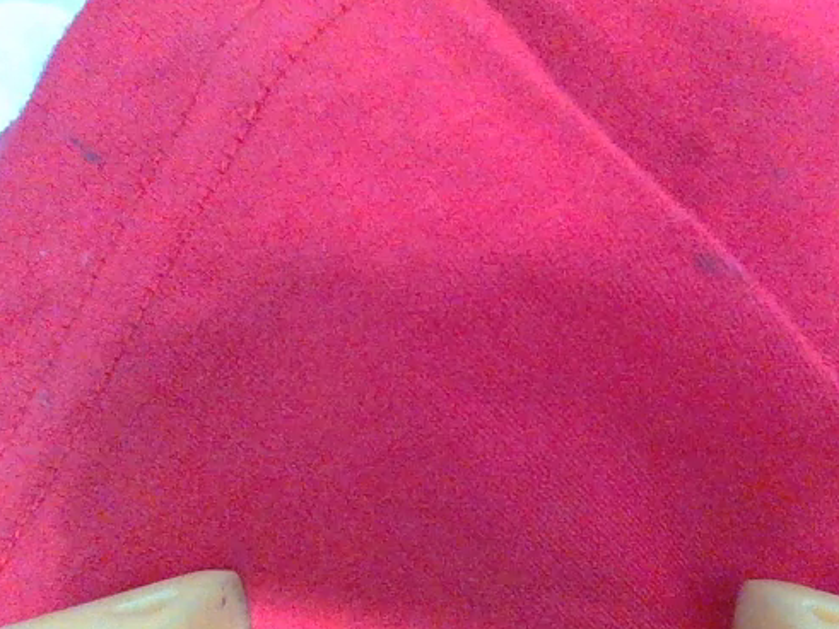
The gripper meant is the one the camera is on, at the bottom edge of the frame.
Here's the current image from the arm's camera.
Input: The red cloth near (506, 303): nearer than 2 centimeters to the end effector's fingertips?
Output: no
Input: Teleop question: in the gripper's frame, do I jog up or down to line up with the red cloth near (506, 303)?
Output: up
